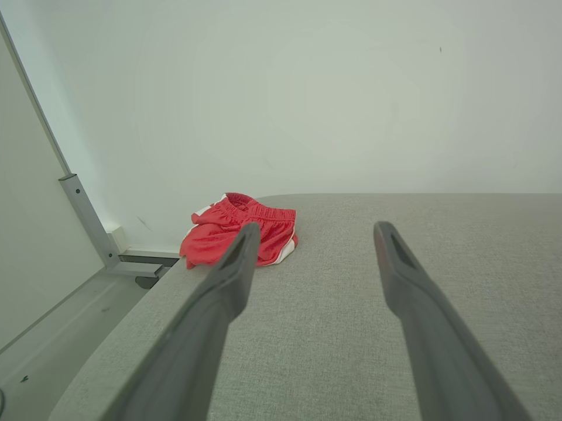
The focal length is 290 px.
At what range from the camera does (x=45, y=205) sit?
801mm

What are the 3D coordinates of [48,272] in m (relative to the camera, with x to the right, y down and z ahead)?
(-0.626, 0.168, 0.808)

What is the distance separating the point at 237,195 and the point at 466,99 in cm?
51.1

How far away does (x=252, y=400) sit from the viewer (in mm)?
232

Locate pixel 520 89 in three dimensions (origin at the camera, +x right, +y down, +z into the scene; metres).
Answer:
(0.484, -0.249, 0.520)

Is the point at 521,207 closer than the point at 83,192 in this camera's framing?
Yes

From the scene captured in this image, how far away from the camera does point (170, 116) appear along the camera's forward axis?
0.790 metres

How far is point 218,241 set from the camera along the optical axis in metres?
0.389

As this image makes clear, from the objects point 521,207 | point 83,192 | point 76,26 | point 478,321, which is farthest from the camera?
point 83,192

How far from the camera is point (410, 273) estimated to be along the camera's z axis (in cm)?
8.6

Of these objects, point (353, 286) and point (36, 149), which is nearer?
point (353, 286)

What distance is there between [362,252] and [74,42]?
0.913 m

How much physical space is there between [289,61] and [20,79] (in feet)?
2.161

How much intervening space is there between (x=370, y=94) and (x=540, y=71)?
33.3 cm

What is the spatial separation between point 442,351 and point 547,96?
2.361ft

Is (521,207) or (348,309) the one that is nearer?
(348,309)

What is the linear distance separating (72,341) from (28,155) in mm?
509

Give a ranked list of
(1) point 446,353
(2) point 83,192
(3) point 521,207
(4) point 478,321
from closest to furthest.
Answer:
1. (1) point 446,353
2. (4) point 478,321
3. (3) point 521,207
4. (2) point 83,192

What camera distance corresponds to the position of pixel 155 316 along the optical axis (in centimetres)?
34.2

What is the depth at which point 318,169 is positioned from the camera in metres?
0.727

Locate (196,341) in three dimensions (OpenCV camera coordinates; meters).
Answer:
(-0.019, 0.030, 0.066)

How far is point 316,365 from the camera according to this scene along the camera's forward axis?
0.806ft

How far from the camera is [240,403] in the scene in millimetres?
233
